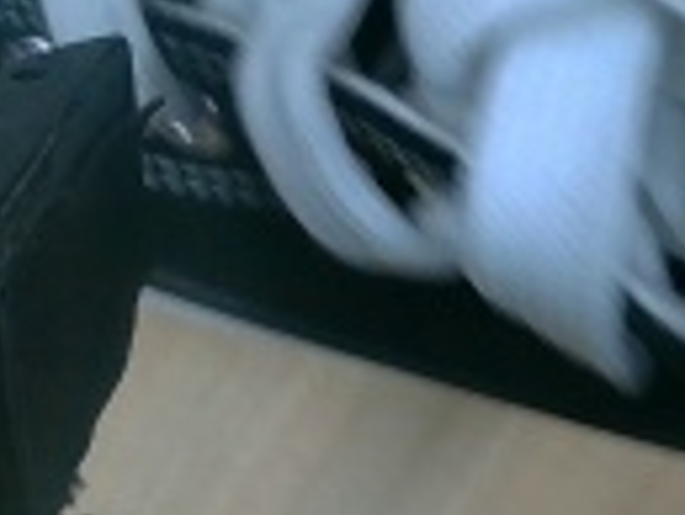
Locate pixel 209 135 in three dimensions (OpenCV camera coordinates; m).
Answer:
(-0.014, -0.013, 0.120)

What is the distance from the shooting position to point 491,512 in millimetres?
173

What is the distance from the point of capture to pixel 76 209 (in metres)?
0.089

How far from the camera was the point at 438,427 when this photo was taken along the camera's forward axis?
0.170 metres

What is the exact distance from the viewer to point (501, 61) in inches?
3.83

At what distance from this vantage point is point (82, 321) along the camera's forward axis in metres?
0.092

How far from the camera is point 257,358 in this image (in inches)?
6.72

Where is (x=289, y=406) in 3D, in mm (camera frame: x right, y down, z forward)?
(-7, 21, 172)

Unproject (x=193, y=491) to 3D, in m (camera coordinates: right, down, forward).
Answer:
(-0.022, 0.034, 0.178)

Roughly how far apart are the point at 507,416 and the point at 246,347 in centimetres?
3.9

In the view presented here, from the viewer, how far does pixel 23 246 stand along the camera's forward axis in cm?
8.0

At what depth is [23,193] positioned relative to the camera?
0.275 feet

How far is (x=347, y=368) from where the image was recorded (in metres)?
0.170
